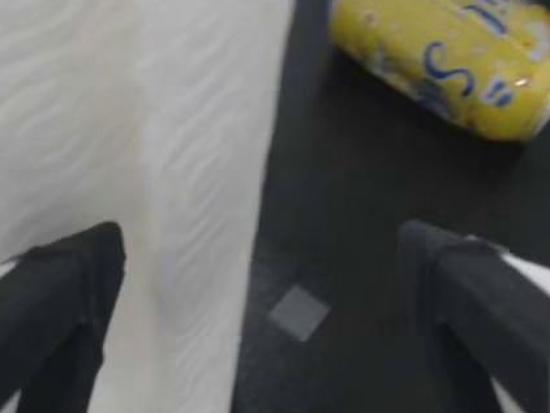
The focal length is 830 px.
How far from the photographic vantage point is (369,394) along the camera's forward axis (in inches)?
13.36

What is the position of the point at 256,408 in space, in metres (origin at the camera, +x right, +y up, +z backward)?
(-0.008, -0.081, -0.330)

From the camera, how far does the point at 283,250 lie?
0.380m

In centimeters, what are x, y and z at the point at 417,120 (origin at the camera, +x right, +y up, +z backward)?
(7.5, 4.5, -44.1)

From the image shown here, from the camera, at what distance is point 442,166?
1.386ft

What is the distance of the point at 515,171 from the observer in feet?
1.399

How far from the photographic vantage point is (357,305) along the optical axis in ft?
1.200

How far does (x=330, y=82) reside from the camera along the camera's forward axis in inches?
17.73

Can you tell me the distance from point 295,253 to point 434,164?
94mm

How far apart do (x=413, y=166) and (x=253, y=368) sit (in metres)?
0.142

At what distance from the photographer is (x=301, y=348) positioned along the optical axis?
349 mm

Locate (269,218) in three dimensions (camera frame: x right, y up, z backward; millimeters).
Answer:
(-3, -6, -391)

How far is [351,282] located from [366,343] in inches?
1.24

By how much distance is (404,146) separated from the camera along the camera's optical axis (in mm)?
428

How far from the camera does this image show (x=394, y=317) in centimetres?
36.4
